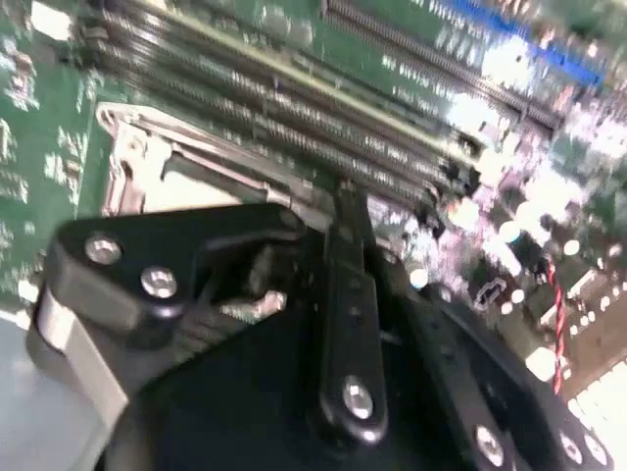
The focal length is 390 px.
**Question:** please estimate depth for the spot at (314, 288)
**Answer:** The estimated depth of the spot at (314, 288) from the camera is 9.6 centimeters.

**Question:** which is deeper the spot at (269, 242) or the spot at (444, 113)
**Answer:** Of the spot at (269, 242) and the spot at (444, 113), the one farther from the camera is the spot at (444, 113).

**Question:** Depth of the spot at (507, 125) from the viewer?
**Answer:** Along the camera's viewing axis, the spot at (507, 125) is 13.8 centimeters out.

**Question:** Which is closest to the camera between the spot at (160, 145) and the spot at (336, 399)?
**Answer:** Of the spot at (336, 399) and the spot at (160, 145), the one nearer the lens is the spot at (336, 399).

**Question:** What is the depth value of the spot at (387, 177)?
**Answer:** From the viewpoint of this photo, the spot at (387, 177) is 15.0 centimeters away.

